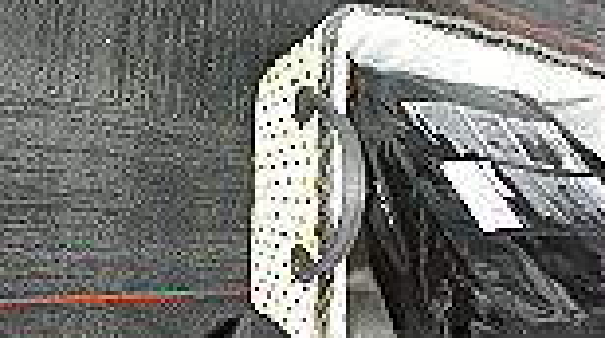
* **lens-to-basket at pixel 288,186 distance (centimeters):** 32.0
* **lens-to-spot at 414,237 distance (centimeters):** 25.1
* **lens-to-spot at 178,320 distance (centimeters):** 36.4
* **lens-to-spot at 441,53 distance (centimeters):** 34.1
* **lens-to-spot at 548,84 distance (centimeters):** 41.5
